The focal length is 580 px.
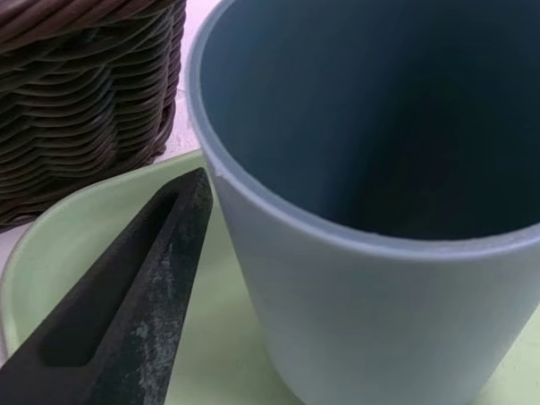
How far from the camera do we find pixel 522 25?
0.340 ft

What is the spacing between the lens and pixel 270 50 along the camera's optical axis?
11.3cm

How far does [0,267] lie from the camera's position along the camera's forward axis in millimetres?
205

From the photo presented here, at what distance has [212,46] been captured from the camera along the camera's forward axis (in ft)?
0.314

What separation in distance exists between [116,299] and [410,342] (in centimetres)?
4.7

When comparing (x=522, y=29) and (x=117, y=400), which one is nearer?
(x=117, y=400)

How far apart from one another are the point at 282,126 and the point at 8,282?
0.337ft

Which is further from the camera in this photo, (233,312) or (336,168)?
(233,312)

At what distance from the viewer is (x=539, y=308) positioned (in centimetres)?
17.0

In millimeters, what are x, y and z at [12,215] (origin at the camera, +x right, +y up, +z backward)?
(-82, -4, -205)

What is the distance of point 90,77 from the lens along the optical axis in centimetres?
15.3

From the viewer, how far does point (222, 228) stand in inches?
7.96

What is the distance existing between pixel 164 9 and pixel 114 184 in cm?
7.6

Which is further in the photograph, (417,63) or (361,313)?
(417,63)

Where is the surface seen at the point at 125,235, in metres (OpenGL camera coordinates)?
(-0.024, -0.006, -0.104)

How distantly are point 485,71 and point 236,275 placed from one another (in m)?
0.106

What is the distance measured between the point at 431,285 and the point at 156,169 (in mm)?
146

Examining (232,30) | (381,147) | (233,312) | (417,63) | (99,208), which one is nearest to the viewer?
(232,30)

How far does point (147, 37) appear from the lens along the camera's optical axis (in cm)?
14.7

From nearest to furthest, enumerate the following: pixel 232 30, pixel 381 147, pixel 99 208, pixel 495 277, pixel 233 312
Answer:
pixel 495 277 → pixel 232 30 → pixel 381 147 → pixel 233 312 → pixel 99 208

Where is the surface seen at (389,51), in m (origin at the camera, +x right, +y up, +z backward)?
(0.026, 0.033, -0.124)

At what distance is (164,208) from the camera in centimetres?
11.3

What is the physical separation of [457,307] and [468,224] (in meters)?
0.073
